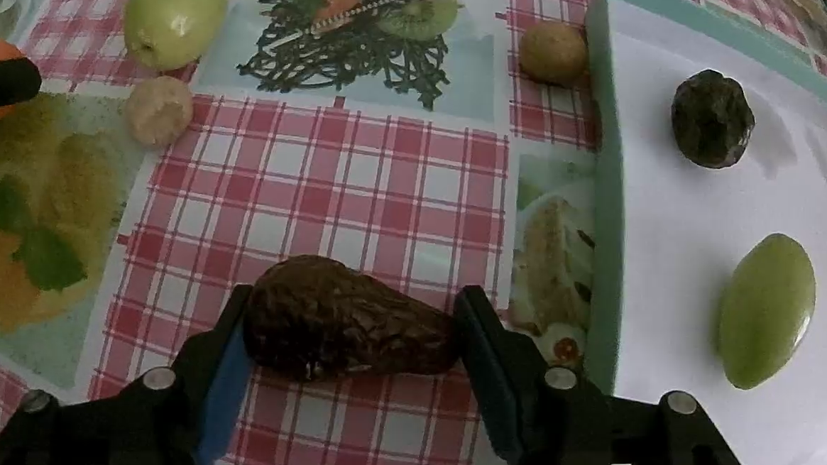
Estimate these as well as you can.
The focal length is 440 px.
If the image were rotated 90 degrees counterclockwise, would the dark brown avocado be above or below the pale round fruit at column 157, row 108?
above
If someone viewed this photo upside down, would the dark brown avocado look lower than the dark fruit at column 712, row 119 to them?
no
If this photo were printed on thin paper and viewed from the back against a light, which side would the white tray at column 610, row 150 be on, left or right?
left
If we cropped this photo down to only its left half, would the pale round fruit at column 157, row 108 still be in it?
yes
If the photo is rotated 90 degrees clockwise, which ends up farther left: the pale round fruit at column 157, row 108 or the dark brown avocado?
the dark brown avocado
Which is horizontally closer to the right edge of the image, the dark brown avocado or the green apple?
the dark brown avocado
